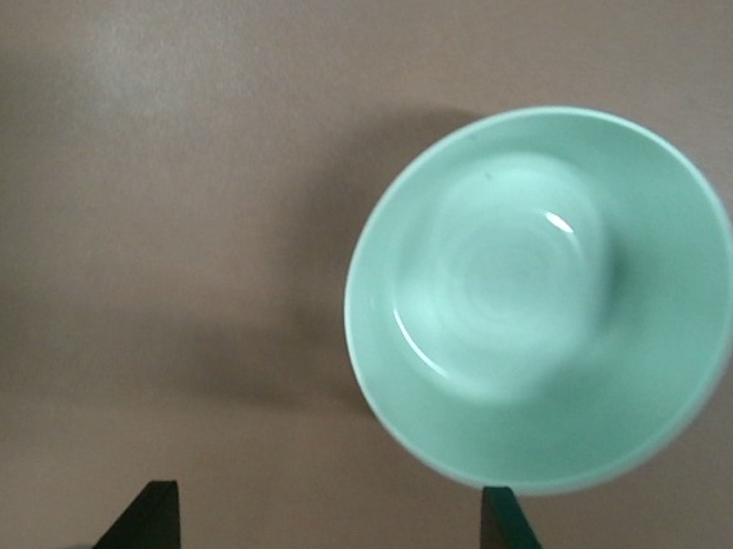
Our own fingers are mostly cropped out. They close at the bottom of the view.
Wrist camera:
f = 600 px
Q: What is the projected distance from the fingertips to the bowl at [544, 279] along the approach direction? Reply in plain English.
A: Something like 2.4 inches.
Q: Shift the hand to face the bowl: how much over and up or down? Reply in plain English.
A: 3.0 inches right and 2.6 inches up, then it's aligned.
